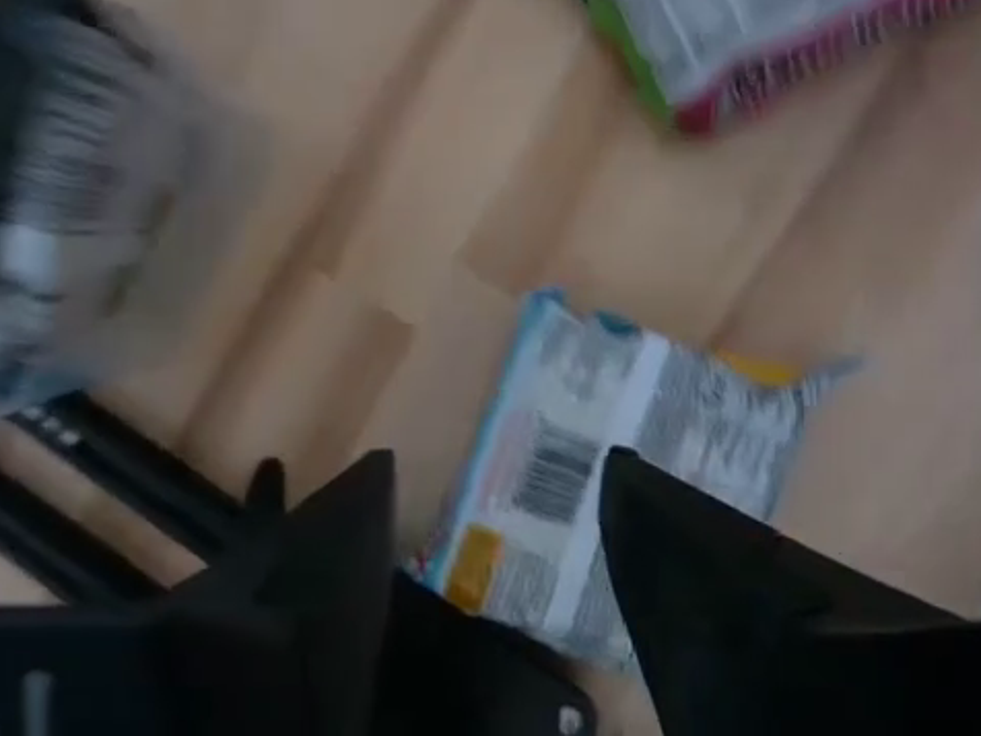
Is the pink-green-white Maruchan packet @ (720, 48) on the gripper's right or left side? Confirmed: right.
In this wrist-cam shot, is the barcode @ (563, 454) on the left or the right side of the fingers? Right.
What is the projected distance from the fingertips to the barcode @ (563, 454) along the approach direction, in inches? Looks like 4 inches.
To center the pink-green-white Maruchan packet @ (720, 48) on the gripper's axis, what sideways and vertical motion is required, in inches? The in-plane displacement from the gripper axis to the pink-green-white Maruchan packet @ (720, 48) amounts to 3 inches to the right and 3 inches up.
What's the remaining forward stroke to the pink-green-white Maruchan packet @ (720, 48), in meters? The pink-green-white Maruchan packet @ (720, 48) is 0.12 meters ahead.
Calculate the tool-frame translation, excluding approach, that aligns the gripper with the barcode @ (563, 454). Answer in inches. The in-plane displacement from the gripper axis to the barcode @ (563, 454) amounts to 1 inch to the right and 2 inches down.
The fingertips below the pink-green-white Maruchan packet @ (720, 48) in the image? Yes.
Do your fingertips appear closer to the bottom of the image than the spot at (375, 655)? No.
